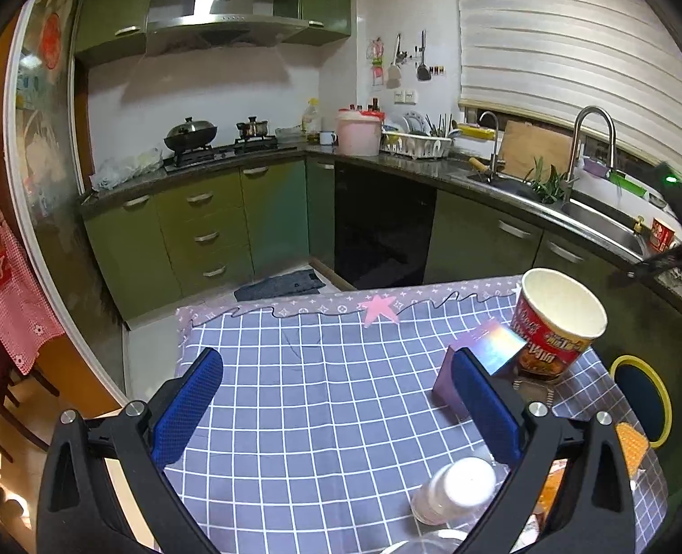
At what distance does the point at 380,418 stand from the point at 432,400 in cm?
6.3

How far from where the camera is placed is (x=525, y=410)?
0.063 m

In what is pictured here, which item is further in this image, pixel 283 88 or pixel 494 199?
pixel 283 88

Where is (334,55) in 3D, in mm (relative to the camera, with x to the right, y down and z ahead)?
(-43, -1620, 1540)

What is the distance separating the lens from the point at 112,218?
94.9 centimetres

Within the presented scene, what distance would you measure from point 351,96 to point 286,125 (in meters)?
0.542

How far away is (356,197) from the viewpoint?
48.81 inches

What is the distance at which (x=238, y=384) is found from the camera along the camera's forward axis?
277mm

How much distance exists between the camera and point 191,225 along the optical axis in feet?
4.061

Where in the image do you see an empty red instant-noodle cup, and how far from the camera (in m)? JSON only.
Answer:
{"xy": [558, 326], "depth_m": 0.214}

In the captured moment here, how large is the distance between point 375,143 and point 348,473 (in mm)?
1274

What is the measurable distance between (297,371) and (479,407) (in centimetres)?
24.8

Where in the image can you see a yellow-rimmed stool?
(643, 398)

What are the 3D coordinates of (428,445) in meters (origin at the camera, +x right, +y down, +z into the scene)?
(0.087, 0.166, 0.225)

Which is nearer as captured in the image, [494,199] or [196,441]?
[196,441]

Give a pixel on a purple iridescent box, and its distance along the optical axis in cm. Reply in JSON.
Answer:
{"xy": [497, 344], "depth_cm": 23.6}

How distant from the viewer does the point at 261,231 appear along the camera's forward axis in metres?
1.517

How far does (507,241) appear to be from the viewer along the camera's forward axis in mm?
735

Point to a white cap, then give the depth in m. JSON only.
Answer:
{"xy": [455, 487], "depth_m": 0.125}

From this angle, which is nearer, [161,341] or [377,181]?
[377,181]

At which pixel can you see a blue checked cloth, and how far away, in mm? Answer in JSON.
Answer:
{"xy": [321, 398], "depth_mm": 275}

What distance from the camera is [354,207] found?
128.7cm

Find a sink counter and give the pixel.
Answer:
[607, 223]
